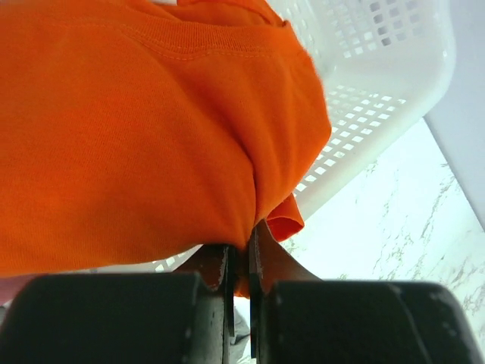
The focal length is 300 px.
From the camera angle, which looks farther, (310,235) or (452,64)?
(310,235)

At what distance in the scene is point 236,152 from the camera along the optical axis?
0.107 metres

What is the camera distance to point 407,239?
0.434 meters

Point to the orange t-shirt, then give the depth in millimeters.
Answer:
(137,129), 97 millimeters

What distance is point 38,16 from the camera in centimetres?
9.6

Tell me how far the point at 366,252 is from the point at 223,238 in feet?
1.177

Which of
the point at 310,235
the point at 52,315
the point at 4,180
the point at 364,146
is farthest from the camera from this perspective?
the point at 310,235

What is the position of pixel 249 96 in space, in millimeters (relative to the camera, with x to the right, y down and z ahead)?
(1, -31, 108)

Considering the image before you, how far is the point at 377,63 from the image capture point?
27.4 centimetres

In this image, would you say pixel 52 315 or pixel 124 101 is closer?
pixel 52 315

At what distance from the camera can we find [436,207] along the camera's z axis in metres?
0.442

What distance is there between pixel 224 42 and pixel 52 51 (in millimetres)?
57

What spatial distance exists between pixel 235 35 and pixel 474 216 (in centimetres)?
54.6

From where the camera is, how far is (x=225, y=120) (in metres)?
0.107

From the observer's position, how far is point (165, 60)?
0.336 feet

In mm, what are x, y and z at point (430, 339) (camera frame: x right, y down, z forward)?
(19, 16, 30)

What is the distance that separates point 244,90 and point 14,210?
3.27 inches

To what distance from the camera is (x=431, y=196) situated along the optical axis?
0.431m
